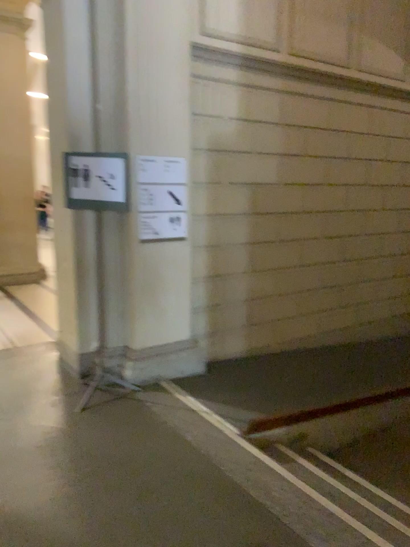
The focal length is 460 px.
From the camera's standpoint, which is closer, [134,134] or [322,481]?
[322,481]

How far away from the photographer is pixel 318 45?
461 cm

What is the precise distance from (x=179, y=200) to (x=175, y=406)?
1616 mm

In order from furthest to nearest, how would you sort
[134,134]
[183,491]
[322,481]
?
[134,134], [322,481], [183,491]

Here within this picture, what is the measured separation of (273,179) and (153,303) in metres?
1.76

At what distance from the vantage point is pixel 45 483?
8.03 feet

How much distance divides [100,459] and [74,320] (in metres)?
1.52

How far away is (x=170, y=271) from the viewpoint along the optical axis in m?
3.83

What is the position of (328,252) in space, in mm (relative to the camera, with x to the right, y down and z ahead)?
(1339, -215, 4965)

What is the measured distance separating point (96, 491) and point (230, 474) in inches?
28.5

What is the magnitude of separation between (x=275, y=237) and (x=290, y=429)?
6.54ft

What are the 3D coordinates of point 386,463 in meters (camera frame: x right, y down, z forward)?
(1.31, 1.39, 3.32)

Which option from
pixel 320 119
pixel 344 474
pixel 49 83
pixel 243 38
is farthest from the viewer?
pixel 320 119

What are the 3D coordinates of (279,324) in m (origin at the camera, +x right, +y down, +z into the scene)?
(0.78, 0.56, 4.82)

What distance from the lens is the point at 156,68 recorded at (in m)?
3.47

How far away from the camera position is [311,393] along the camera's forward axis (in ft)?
12.3

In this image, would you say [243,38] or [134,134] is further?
[243,38]

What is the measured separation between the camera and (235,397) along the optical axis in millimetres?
3533

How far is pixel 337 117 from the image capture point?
4.83m

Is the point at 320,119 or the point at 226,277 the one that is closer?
the point at 226,277

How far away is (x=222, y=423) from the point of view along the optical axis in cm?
309

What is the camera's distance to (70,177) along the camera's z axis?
335 cm

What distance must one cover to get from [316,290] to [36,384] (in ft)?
9.67
